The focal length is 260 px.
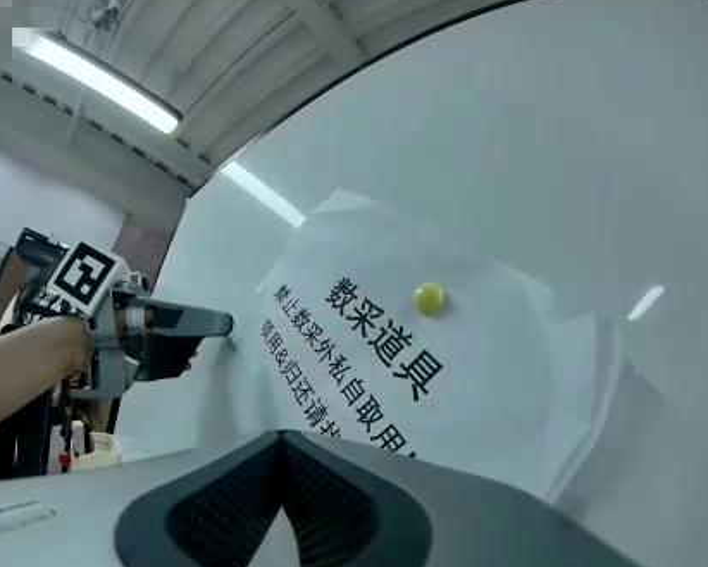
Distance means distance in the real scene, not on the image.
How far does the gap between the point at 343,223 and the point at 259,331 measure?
139 mm

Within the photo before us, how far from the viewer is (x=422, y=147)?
23.8 cm

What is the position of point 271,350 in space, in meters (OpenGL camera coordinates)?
(-0.077, -0.064, -0.231)

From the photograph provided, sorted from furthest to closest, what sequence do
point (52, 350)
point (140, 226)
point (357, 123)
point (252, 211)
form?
point (140, 226) → point (252, 211) → point (357, 123) → point (52, 350)

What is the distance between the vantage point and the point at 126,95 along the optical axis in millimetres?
956

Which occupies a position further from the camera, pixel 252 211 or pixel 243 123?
pixel 243 123

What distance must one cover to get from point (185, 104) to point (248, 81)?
1.799ft

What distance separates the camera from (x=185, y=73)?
4.097 ft

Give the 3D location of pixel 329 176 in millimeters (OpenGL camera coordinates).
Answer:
(-25, 126, -299)

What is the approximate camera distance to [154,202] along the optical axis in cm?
199.8

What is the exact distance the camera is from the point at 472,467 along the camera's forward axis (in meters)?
0.119

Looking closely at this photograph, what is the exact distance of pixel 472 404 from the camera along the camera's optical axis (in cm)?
13.5

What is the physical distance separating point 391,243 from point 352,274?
0.041 meters

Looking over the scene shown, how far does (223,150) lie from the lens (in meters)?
1.930

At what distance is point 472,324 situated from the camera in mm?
154

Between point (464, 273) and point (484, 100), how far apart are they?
180 mm

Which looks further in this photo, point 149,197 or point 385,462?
point 149,197

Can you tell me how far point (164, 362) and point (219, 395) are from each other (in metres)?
0.072

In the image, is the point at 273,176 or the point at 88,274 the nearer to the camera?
the point at 88,274

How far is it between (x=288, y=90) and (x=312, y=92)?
0.522ft

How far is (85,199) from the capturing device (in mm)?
3637

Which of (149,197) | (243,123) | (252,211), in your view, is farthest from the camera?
(149,197)

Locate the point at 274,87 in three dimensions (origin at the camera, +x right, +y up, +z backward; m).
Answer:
(-0.448, 1.308, -1.455)
